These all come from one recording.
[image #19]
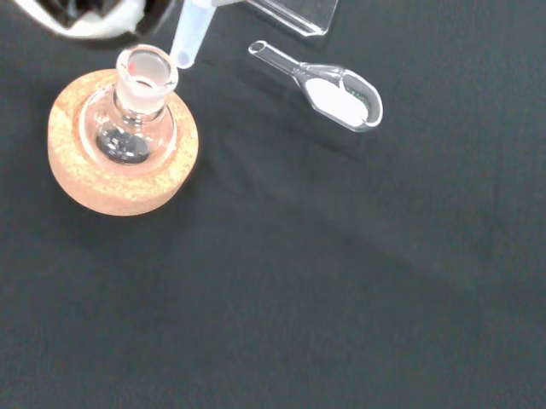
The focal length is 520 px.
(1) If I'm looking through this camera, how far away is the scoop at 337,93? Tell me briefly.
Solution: 37.5 centimeters or so.
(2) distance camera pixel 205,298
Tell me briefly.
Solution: Looks like 30.1 centimeters.
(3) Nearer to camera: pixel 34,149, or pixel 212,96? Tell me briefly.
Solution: Pixel 34,149 is nearer the lens.
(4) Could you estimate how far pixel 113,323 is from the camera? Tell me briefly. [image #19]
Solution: I'd say 27.8 centimeters.
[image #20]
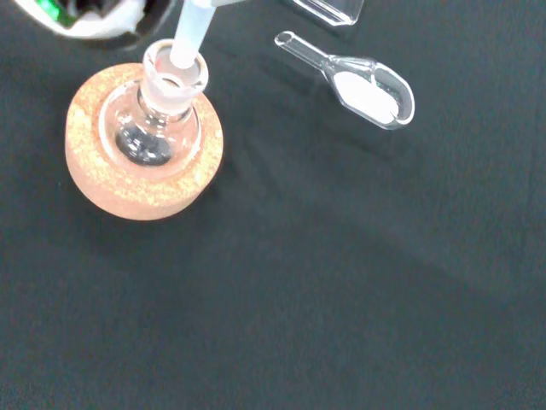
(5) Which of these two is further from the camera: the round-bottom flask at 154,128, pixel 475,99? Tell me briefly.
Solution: Probably pixel 475,99.
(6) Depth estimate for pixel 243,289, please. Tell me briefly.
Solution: 29.3 centimeters.
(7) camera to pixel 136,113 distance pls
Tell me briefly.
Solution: It's 24.3 centimeters away.
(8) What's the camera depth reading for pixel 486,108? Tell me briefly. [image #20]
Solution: Roughly 41.0 centimeters.
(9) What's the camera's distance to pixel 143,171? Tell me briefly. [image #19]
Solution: Roughly 28.1 centimeters.
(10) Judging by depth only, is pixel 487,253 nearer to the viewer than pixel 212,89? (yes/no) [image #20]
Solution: No.
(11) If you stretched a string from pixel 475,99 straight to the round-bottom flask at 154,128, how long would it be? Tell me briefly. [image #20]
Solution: About 27.1 centimeters apart.
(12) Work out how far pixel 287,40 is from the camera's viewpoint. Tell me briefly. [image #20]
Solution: Close to 34.3 centimeters.
